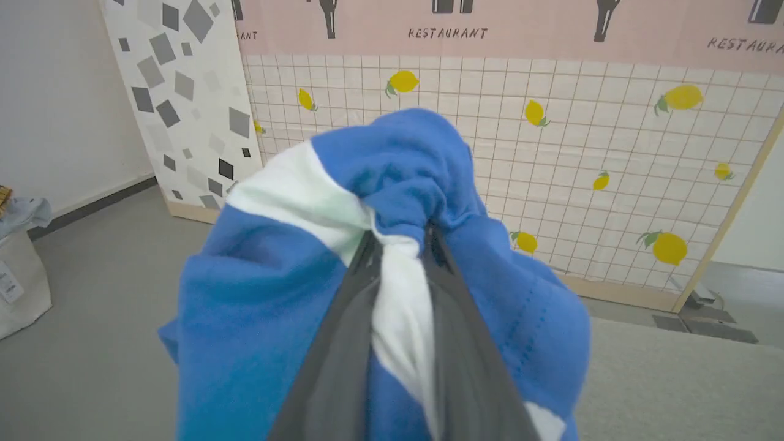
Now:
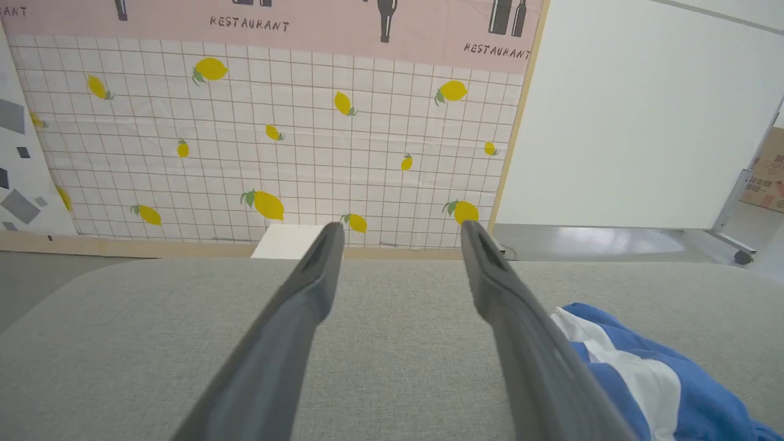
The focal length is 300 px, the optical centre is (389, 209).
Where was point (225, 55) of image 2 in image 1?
[418, 67]
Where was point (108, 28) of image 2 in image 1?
[318, 46]
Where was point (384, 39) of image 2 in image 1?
[599, 38]
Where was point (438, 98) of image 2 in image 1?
[660, 106]
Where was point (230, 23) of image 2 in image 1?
[427, 34]
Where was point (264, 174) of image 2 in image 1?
hidden
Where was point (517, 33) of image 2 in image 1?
out of view
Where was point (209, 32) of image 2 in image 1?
[406, 45]
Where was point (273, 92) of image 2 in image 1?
[459, 102]
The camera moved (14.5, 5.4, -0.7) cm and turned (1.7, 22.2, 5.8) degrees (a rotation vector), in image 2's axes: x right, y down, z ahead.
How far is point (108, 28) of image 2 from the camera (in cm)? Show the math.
Same point in image 1: (318, 46)
Lens distortion: too large to triangulate
Depth by eye ≈ 63.9 cm
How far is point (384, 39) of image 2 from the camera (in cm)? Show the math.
Same point in image 1: (599, 38)
Lens distortion: too large to triangulate
Depth by eye ≈ 71.0 cm
